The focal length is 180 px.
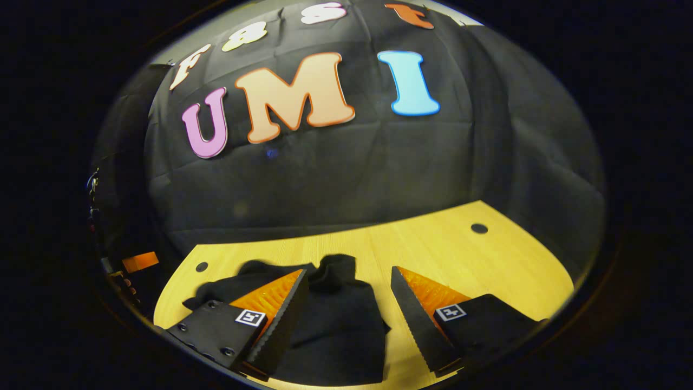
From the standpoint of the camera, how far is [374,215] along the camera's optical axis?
637 millimetres

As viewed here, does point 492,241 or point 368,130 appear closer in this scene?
point 492,241

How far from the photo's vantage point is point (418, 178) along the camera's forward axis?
0.56 m

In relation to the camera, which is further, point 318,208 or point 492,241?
point 318,208

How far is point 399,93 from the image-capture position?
0.43m

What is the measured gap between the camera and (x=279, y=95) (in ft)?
1.46

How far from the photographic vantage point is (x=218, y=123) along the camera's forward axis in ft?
1.53

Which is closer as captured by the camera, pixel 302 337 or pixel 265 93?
pixel 302 337

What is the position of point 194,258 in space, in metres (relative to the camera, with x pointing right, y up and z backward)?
(-0.556, -0.200, -0.472)

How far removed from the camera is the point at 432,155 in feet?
1.70

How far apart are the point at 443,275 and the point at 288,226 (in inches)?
22.15

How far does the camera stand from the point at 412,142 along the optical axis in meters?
0.51

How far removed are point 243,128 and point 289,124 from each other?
17.6 centimetres

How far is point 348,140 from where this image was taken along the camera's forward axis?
0.52 metres

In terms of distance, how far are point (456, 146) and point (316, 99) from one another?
0.50 meters

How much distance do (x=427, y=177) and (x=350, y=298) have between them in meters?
0.49

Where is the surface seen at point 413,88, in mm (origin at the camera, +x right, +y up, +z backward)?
(234, 459, -415)

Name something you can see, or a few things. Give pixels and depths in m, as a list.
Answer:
- black garment (335, 319): 0.250 m
- yellow wooden tabletop (433, 249): 0.398 m
